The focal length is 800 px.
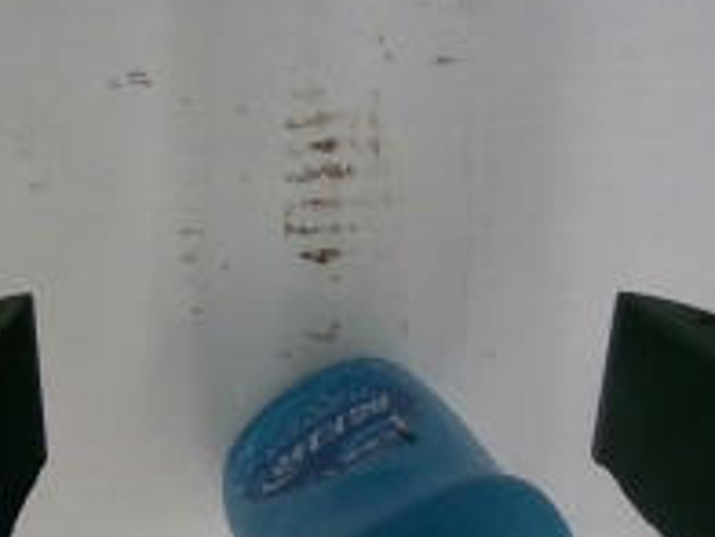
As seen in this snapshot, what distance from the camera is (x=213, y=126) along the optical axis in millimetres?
321

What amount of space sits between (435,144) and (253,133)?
0.076 m

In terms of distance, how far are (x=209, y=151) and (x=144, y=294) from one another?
6.4 cm

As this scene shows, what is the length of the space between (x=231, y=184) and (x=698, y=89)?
0.203m

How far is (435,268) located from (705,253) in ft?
0.393

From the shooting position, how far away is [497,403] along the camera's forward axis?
0.354 m

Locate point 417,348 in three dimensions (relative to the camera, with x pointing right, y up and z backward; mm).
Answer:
(24, -34, -345)

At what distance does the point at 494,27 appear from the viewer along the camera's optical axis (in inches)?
13.47

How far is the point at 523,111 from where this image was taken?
1.139ft

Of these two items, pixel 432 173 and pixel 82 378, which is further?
pixel 432 173

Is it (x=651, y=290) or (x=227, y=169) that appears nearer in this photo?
(x=227, y=169)

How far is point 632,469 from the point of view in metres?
0.109

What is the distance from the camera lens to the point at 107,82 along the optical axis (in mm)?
312

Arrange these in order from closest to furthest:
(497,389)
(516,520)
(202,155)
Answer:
(516,520), (202,155), (497,389)

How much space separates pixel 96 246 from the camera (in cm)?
31.5

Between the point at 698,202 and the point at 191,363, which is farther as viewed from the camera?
the point at 698,202

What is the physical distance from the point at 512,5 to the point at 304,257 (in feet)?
0.442

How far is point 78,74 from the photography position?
30.9 centimetres

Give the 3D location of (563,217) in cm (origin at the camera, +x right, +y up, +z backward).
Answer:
(8.6, 2.1, -35.4)

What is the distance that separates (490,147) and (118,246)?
0.526 ft

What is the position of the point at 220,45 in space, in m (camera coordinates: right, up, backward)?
(-0.056, 0.090, -0.320)

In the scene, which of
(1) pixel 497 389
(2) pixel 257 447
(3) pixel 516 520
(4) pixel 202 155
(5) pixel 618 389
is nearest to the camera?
(5) pixel 618 389

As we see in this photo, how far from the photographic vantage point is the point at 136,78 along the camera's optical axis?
314 mm
